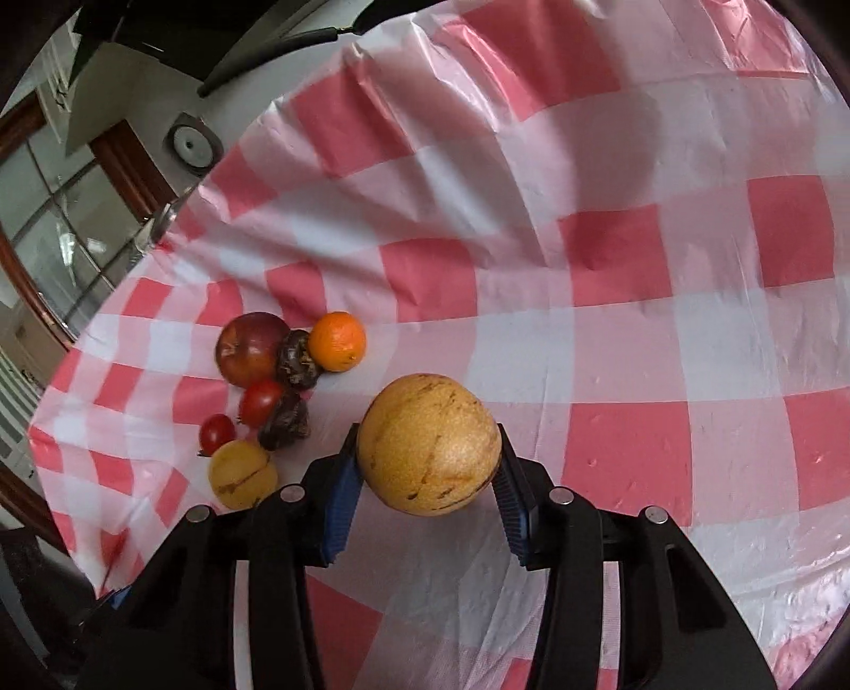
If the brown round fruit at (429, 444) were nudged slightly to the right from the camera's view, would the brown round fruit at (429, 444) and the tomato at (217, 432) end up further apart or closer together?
further apart
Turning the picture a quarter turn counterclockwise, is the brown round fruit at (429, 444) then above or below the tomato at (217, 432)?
above
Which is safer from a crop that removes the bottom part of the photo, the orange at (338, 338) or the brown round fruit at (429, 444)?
the orange
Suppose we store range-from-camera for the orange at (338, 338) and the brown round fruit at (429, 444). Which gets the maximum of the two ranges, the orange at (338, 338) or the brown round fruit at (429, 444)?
the orange
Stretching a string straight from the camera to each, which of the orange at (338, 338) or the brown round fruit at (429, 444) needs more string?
the orange
